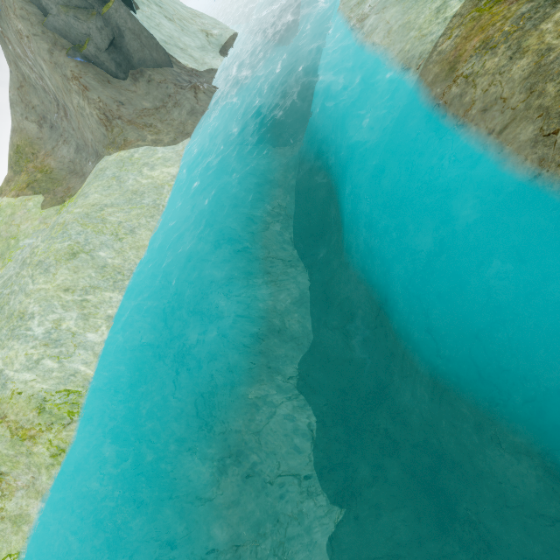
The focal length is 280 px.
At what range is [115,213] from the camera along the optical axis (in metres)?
17.5

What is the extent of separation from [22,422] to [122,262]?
332 inches

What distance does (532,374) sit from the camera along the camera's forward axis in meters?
6.18

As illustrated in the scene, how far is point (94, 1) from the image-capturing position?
20.5m

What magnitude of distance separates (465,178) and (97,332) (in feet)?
54.5

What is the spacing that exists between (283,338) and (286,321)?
0.89 meters

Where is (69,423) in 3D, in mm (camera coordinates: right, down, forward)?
(-8966, 6133, 11930)

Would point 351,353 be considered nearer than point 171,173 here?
Yes

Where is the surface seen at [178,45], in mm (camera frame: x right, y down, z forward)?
(-9570, -22248, 26516)

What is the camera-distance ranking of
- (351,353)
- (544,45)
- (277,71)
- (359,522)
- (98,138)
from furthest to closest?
(277,71) → (98,138) → (351,353) → (359,522) → (544,45)

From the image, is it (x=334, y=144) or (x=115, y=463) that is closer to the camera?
(x=115, y=463)

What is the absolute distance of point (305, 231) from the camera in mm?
18594

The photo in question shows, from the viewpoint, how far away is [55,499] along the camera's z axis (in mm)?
10977

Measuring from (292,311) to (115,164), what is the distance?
17.2 m

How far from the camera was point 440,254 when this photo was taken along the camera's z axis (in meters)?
7.57

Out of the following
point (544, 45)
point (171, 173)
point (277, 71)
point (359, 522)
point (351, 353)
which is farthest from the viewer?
point (277, 71)

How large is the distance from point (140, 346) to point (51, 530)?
726 cm

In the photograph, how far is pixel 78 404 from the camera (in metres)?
12.4

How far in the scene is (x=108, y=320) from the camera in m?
14.7

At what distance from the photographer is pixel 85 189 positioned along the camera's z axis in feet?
64.1

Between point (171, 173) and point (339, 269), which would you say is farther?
point (171, 173)

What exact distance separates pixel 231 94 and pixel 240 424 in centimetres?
2564

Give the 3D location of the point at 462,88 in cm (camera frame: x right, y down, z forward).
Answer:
(463, -485, 710)
